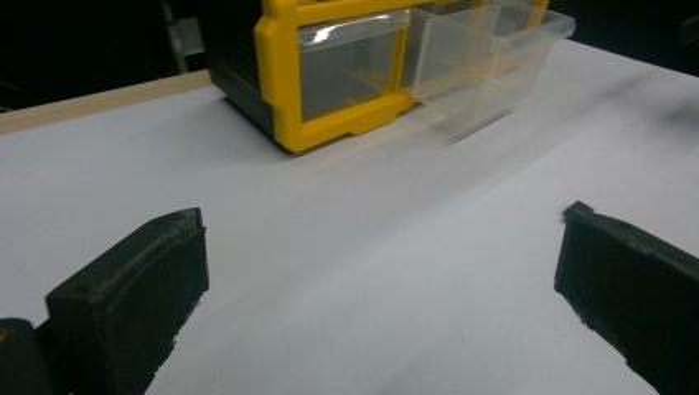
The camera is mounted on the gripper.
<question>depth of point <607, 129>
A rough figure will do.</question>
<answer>39 cm.</answer>
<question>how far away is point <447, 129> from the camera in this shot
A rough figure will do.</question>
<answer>37 cm.</answer>
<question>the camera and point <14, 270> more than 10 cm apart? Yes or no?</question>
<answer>Yes.</answer>
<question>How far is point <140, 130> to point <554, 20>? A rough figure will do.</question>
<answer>39 cm.</answer>
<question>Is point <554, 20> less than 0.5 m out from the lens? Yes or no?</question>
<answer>Yes.</answer>
